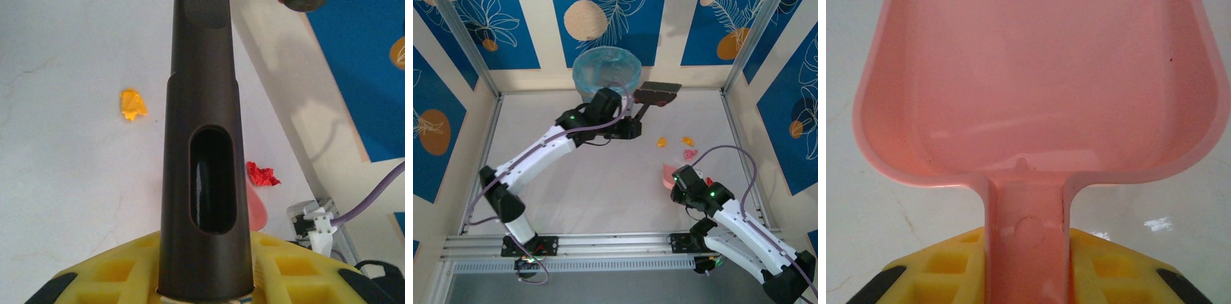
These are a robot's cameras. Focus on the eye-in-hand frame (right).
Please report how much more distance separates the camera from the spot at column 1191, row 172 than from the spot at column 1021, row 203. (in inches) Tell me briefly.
Looks like 3.1 in.
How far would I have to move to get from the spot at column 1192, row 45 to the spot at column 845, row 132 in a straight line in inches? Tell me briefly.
The distance is about 9.5 in.
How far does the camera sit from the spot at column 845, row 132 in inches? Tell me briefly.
About 8.0 in.
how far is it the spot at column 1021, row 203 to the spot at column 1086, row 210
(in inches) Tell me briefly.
Around 4.1 in.
